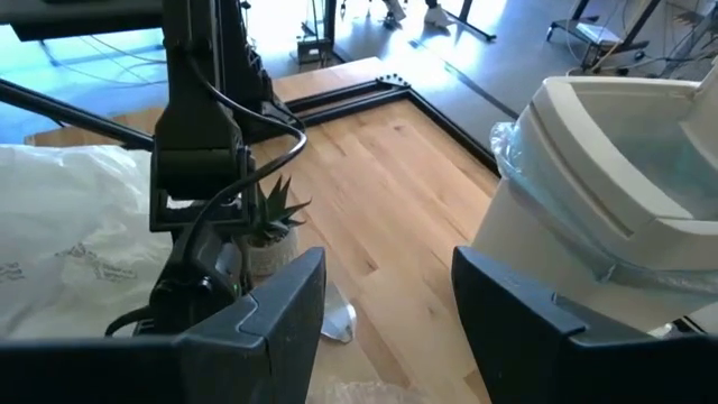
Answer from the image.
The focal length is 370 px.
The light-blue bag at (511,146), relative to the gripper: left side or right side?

right

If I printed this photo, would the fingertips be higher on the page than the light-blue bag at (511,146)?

no

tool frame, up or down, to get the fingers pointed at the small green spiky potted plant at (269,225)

down

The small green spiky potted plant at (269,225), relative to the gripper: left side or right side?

left

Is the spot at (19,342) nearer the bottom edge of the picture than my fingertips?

yes

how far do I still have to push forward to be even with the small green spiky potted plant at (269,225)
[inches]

12.6in

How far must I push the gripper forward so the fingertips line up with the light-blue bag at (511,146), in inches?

9.3in

